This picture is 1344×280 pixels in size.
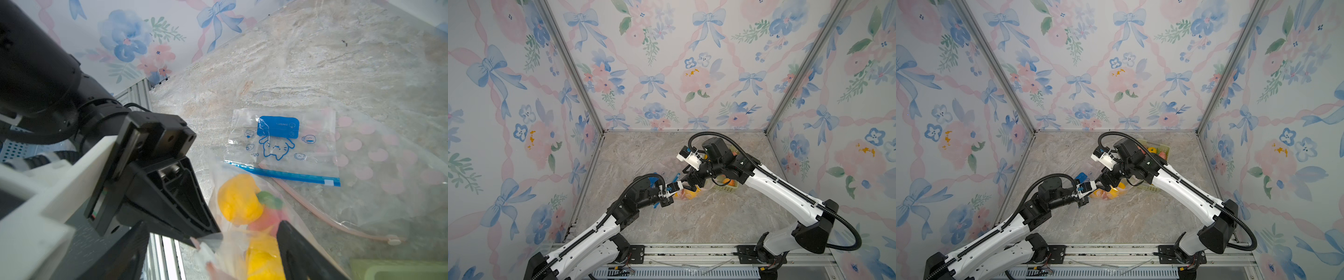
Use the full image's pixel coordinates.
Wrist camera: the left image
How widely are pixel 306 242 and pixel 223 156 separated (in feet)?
1.098

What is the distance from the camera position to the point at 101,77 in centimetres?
58.3

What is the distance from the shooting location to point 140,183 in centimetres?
11.0

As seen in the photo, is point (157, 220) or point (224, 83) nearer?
point (157, 220)

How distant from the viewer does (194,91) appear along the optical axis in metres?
0.519

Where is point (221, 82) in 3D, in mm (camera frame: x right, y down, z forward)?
(22, -168, 495)

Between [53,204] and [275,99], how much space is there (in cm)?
43.7

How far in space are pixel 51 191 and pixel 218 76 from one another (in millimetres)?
494

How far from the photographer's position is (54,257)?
64 mm

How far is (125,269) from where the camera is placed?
0.073 metres

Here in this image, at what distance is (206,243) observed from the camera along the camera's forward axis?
120 millimetres

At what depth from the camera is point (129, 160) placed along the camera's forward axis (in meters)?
0.121

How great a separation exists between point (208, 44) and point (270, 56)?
259 mm

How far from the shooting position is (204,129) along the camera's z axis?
45.3cm

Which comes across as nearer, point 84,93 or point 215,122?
point 84,93

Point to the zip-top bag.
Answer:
(218,252)

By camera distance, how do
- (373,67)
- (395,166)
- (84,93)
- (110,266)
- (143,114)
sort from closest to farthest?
(110,266) < (143,114) < (84,93) < (395,166) < (373,67)

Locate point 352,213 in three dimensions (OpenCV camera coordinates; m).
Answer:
(0.253, 0.124, 0.285)
